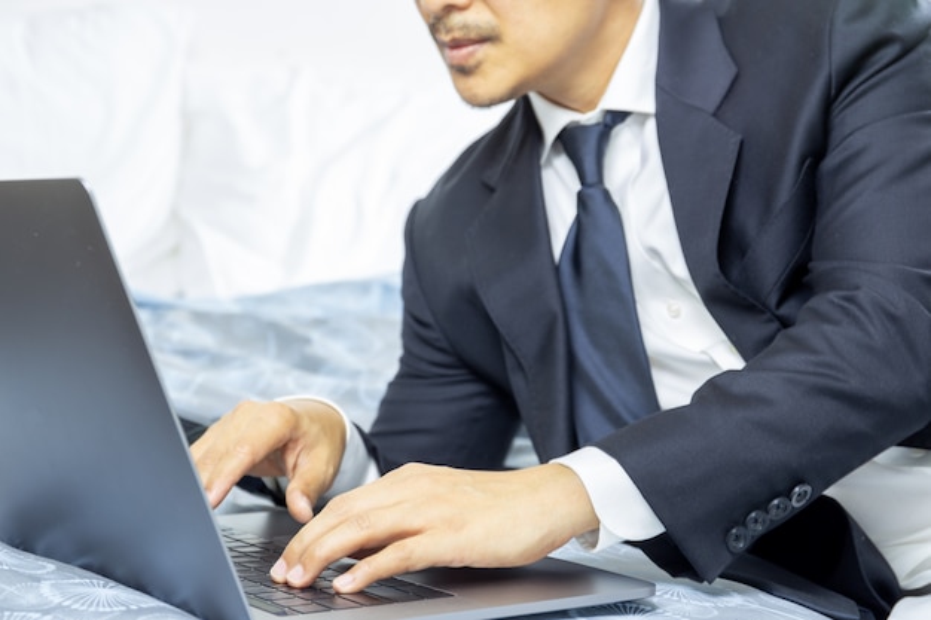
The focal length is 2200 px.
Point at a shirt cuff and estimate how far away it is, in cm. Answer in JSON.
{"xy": [611, 500], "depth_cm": 132.3}
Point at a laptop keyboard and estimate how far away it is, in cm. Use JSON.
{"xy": [319, 591], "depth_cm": 126.2}
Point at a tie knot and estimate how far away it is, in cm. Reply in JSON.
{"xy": [589, 146], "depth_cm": 159.3}
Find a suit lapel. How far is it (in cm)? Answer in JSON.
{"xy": [524, 284], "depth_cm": 159.2}
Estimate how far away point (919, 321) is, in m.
1.384
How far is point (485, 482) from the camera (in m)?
1.297
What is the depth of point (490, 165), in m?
1.689
